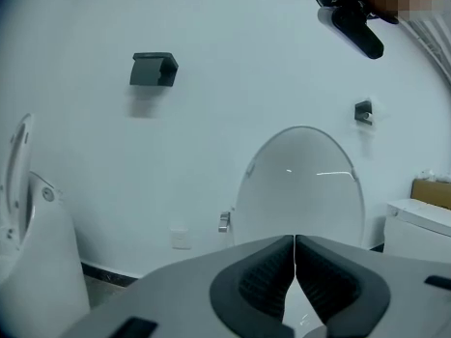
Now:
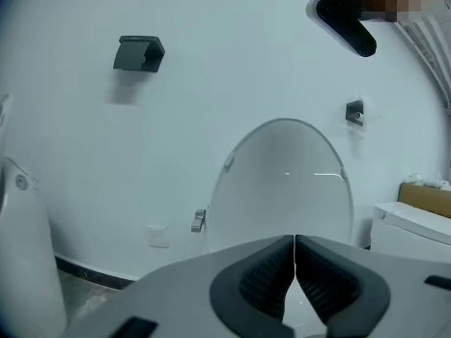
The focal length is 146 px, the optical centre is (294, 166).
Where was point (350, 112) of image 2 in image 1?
[358, 112]
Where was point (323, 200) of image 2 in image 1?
[335, 199]
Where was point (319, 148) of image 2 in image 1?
[330, 151]
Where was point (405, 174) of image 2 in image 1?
[417, 170]
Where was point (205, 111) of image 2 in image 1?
[221, 120]
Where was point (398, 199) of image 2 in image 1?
[411, 196]
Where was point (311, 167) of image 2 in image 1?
[324, 170]
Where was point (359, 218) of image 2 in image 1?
[372, 216]
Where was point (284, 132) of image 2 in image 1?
[298, 139]
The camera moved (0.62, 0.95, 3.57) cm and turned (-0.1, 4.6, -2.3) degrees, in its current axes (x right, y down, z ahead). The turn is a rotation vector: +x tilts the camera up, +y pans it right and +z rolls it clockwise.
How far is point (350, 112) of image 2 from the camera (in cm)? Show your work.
In image 1: (358, 112)
Lens distortion: too large to triangulate
Estimated depth ≈ 85.1 cm
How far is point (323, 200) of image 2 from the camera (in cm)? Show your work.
In image 1: (335, 199)
Lens distortion: small
Without the rotation = (335, 199) rotated by (0.1, -4.6, 2.3) degrees = (321, 199)
Disparity in x = 321 − 323 = -2 px, too small to triangulate
Estimated depth ≈ 37.3 cm
